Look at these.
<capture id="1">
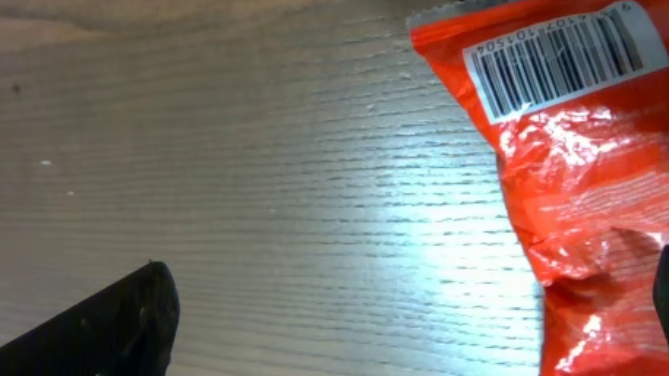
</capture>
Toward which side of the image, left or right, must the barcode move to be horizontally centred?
Left.

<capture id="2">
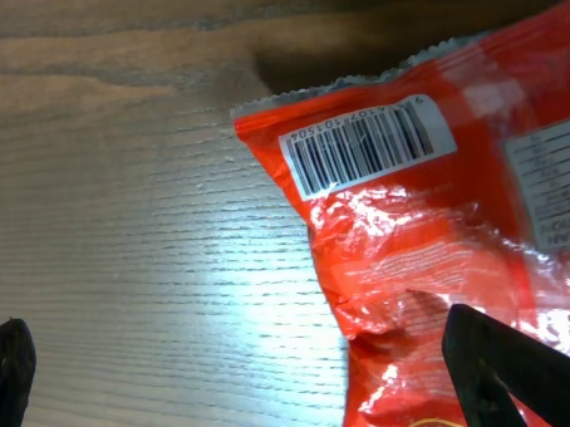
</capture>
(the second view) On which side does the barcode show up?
Right.

